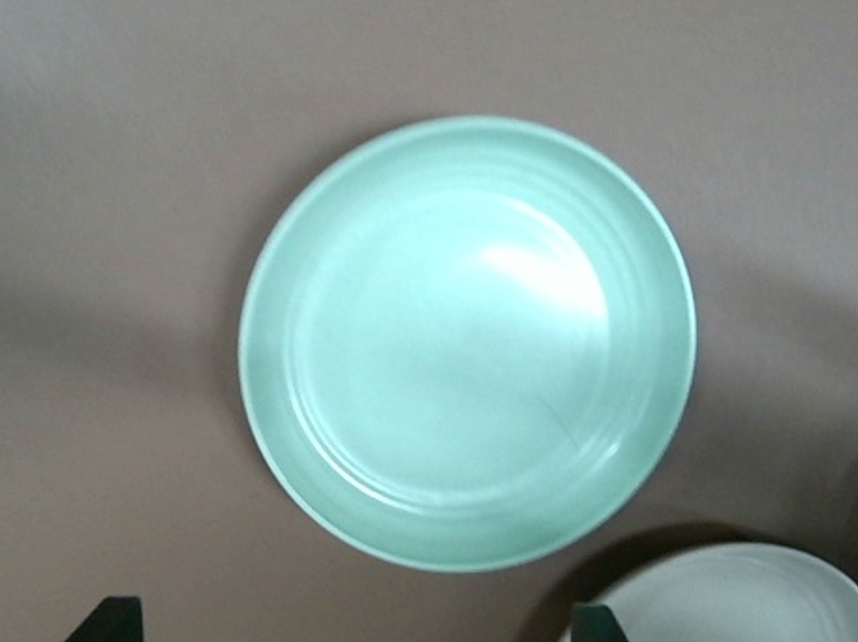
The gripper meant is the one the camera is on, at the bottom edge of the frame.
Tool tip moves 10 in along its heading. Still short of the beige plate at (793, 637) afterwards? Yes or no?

No

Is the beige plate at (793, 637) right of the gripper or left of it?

right

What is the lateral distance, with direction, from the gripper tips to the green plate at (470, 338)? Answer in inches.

right 1.6

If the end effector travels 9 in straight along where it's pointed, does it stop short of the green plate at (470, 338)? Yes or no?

No

